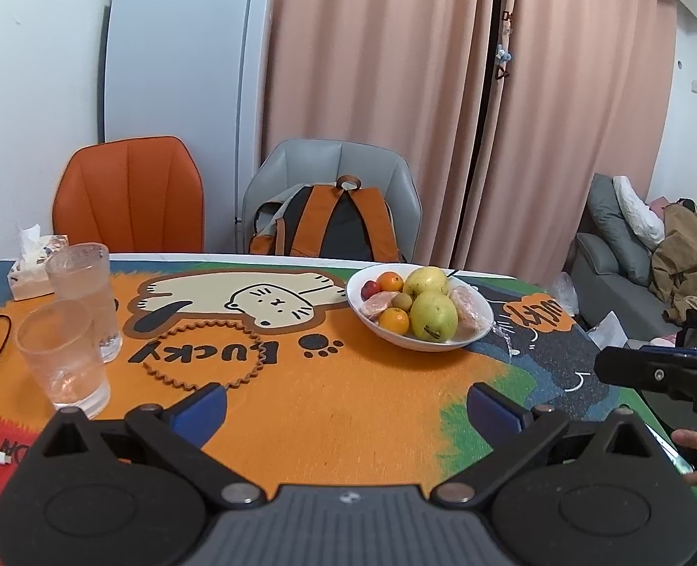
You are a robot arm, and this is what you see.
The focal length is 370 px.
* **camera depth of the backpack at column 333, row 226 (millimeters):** 868
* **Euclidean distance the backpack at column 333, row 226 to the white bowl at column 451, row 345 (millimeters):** 529
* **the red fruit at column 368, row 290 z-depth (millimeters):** 513
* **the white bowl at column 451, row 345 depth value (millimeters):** 405
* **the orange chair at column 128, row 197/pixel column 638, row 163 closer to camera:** orange chair at column 128, row 197
